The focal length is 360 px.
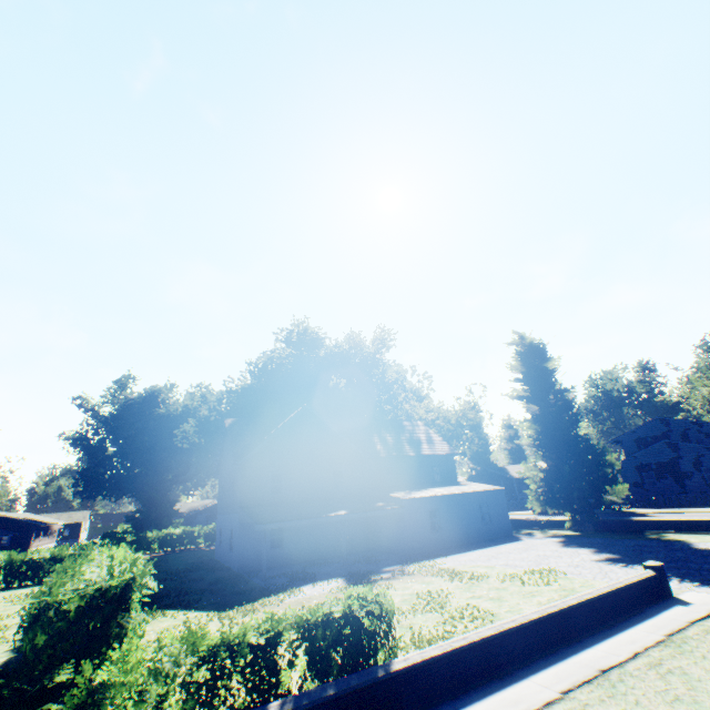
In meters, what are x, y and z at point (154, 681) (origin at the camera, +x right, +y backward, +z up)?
(-3.13, -5.55, -5.11)

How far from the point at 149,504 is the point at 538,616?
6953 centimetres

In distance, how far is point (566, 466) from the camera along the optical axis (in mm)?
24766

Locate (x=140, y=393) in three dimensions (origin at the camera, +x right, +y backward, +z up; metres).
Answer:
(-38.23, -63.22, -6.82)

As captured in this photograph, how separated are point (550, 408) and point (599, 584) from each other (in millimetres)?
17917

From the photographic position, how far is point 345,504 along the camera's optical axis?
25047 mm

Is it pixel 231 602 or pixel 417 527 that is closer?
pixel 231 602

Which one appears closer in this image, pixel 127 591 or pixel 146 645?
pixel 127 591

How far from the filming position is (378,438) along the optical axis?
33.8 meters

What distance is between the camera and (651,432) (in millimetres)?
47781

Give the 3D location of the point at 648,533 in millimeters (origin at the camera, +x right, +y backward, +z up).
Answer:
(18843, -22797, -11434)

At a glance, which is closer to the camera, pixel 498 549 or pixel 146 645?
pixel 146 645

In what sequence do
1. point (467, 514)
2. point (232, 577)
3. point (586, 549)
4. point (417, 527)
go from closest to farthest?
point (586, 549)
point (232, 577)
point (417, 527)
point (467, 514)

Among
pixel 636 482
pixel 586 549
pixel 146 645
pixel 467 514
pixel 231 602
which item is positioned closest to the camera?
pixel 146 645

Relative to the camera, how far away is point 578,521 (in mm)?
27047

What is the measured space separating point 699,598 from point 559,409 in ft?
59.0

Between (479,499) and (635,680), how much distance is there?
22.3 m

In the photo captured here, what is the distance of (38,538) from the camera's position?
56.5 metres

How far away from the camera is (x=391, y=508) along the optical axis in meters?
24.1

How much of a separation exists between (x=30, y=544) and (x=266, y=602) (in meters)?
61.3

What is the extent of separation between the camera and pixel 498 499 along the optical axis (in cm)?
2883

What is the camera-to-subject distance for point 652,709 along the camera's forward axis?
5.88m

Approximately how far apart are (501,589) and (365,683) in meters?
9.79
